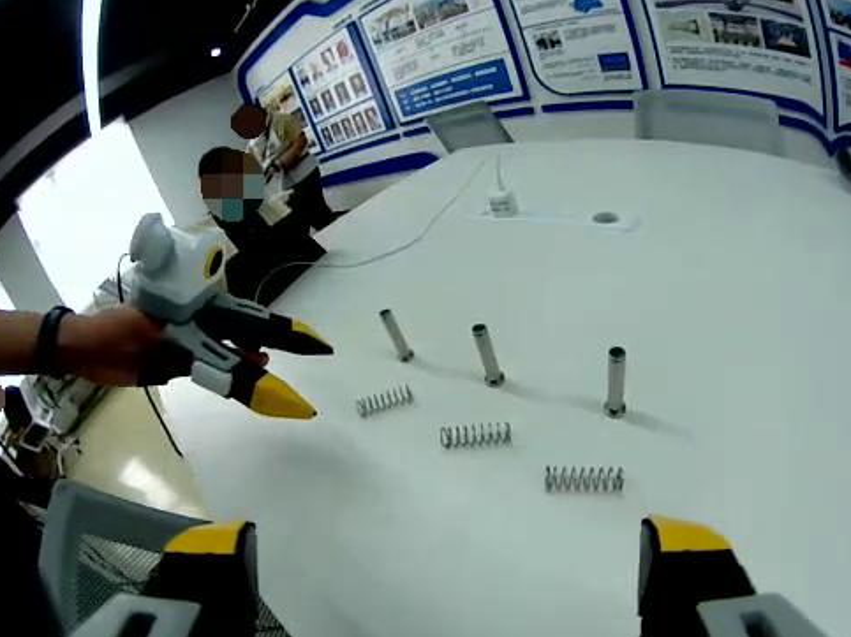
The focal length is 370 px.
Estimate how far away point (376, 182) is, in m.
3.214
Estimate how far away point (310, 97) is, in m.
2.819
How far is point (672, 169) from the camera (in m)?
0.578
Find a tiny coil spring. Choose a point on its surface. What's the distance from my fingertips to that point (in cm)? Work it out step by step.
Where the fingertips would meet: at (460, 520), depth ≈ 12.5 cm
Tiny coil spring: at (471, 435), depth ≈ 27.3 cm
Forward = object depth - fingertip depth = 27.3 - 12.5 = 14.8 cm
Right of the fingertips ≈ 1.2 cm
Down from the fingertips ≈ 0.2 cm
Total distance = √(forward² + right² + down²) = √(14.8² + 1.2² + 0.2²) = 14.8 cm
